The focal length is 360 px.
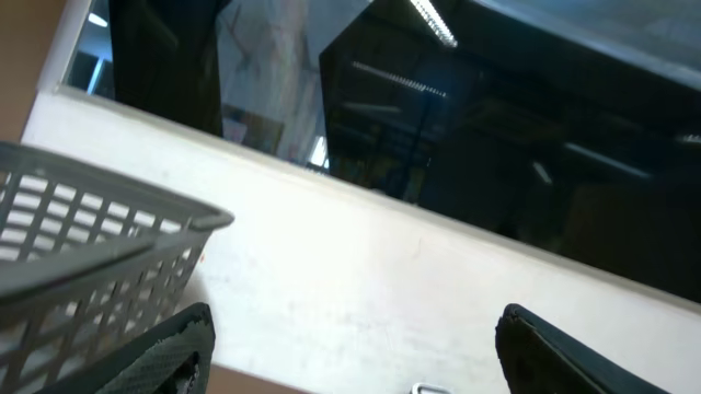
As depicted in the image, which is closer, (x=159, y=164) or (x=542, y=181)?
(x=159, y=164)

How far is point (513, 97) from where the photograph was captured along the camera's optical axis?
68.7 cm

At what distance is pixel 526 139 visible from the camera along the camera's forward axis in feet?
2.266

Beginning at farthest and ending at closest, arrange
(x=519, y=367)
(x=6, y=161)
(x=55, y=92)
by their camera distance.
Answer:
(x=55, y=92) > (x=6, y=161) > (x=519, y=367)

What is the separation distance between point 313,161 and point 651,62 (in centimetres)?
69.0

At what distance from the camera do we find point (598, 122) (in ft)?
2.282

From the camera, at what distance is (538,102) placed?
689mm

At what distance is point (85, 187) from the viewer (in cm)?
45.7

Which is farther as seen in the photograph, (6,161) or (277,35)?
(277,35)

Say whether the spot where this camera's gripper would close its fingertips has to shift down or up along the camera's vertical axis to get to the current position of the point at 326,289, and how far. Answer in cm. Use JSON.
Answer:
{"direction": "down", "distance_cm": 13.4}

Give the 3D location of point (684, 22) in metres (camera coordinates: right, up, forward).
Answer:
(0.652, 0.346, 0.696)

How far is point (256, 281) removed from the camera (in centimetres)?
64.3

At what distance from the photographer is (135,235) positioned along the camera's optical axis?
0.230m

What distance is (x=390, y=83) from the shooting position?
67.5 cm

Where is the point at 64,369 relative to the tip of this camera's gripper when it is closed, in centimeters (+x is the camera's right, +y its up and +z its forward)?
(-17.8, -7.2, 12.2)

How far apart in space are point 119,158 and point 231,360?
1.342ft

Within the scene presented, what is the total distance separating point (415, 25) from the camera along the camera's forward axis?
26.51 inches

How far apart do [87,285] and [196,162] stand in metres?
0.481

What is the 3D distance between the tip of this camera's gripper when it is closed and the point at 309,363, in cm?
61.8

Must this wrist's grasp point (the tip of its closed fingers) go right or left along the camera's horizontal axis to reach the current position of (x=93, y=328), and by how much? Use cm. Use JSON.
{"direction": "left", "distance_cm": 17.4}

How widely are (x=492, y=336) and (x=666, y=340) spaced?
1.149 ft

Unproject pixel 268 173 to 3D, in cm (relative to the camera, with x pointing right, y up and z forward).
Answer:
(-15.3, 4.4, 64.6)

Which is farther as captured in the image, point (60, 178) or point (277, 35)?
point (277, 35)

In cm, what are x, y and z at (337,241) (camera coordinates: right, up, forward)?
(-2.8, -7.9, 65.2)

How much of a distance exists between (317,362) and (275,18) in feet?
2.105

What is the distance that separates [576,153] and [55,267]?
796 millimetres

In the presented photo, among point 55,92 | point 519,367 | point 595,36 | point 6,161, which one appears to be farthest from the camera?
point 595,36
